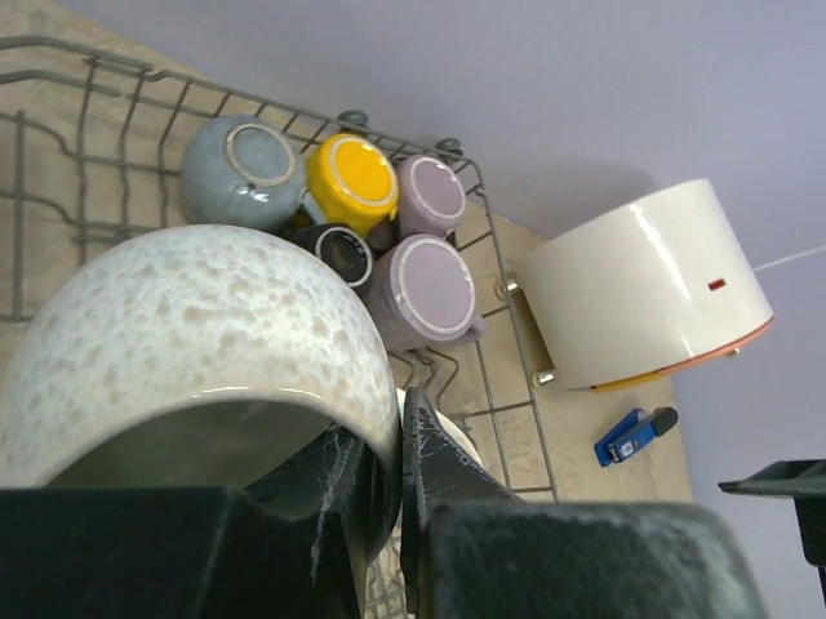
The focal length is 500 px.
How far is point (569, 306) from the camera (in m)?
0.551
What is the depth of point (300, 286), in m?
0.107
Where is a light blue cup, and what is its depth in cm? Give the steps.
Position in the image: (241, 170)
Endpoints: (184, 164), (304, 179)
Size in the image = sqrt((304 - 184)^2 + (179 - 164)^2) = 121 px
Real size: about 8.8 cm
Distance from the camera = focal length * real size / size in the image = 500 * 8.8 / 121 = 36.4 cm
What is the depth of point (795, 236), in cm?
77.3
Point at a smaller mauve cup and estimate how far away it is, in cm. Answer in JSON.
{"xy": [431, 194], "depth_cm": 49.1}
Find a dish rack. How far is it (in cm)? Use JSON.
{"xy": [93, 119], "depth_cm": 40.3}
